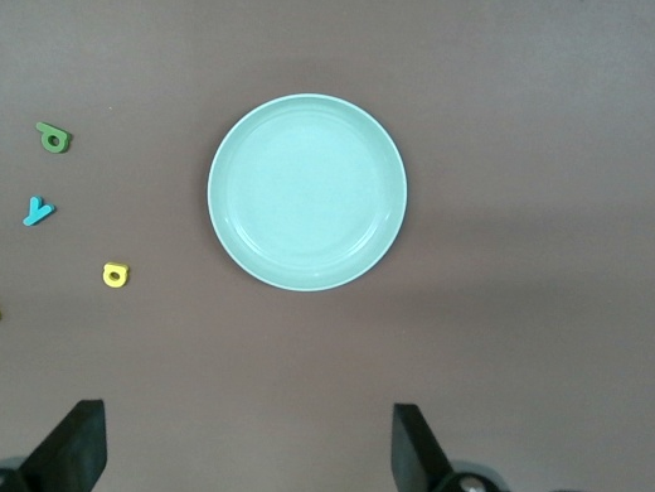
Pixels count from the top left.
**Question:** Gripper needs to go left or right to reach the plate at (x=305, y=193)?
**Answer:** right

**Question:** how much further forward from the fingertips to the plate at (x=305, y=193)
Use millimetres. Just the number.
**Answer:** 352

